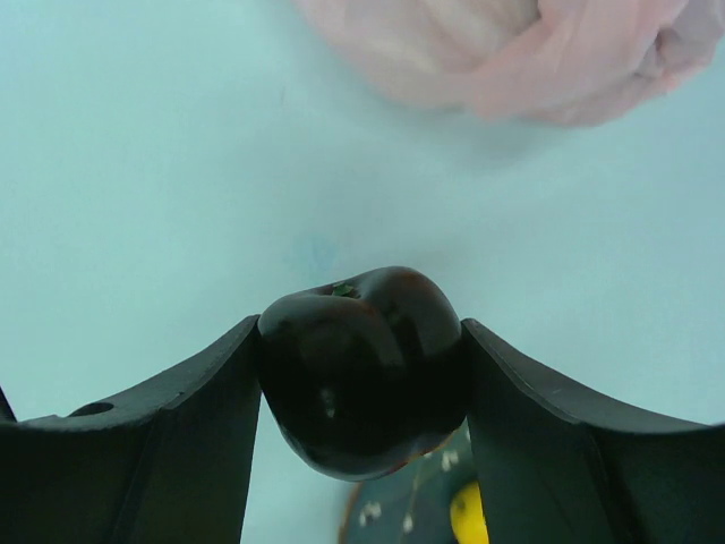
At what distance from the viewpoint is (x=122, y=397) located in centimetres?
8.4

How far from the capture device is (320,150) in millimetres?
340

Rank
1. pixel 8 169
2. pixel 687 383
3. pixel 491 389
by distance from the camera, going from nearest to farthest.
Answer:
pixel 491 389 → pixel 8 169 → pixel 687 383

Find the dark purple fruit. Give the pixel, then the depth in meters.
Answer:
[363,385], 0.110 meters

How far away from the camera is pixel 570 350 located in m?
0.371

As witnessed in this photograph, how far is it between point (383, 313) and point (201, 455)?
56 millimetres

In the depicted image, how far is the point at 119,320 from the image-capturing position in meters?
0.311

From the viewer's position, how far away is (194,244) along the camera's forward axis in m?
0.322

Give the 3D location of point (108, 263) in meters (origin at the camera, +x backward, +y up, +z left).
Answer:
(-0.311, 0.008, 0.184)

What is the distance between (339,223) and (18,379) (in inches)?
9.71

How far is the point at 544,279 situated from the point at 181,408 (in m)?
0.343

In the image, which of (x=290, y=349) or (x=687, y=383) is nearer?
(x=290, y=349)

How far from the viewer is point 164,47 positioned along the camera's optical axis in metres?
0.322

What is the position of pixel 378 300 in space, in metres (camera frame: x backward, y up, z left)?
(-0.124, -0.007, -0.003)

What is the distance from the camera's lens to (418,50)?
336mm

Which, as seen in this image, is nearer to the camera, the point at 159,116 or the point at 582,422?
the point at 582,422

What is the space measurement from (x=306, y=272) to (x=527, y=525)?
0.872ft

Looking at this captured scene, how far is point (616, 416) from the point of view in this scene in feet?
0.225
